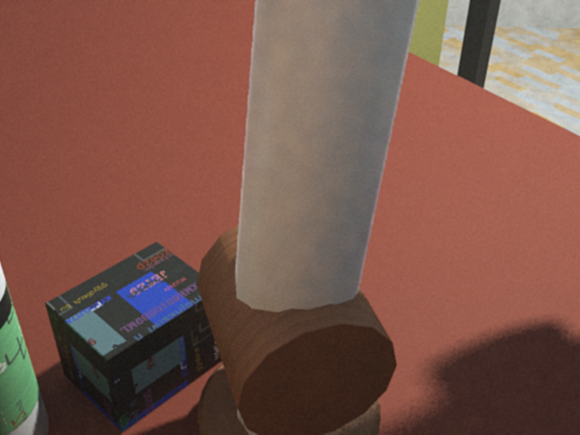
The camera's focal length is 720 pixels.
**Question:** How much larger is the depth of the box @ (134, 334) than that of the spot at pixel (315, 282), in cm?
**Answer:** 11.4 cm

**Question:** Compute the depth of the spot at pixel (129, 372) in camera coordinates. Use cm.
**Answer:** 54.0 cm

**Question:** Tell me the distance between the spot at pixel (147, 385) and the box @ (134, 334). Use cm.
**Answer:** 5.3 cm

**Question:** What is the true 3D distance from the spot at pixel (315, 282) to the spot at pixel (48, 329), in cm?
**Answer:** 33.7 cm

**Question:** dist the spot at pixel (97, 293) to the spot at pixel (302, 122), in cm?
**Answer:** 28.4 cm

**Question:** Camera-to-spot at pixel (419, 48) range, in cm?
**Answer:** 160.5 cm

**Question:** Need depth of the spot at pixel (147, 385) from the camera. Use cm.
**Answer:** 56.4 cm

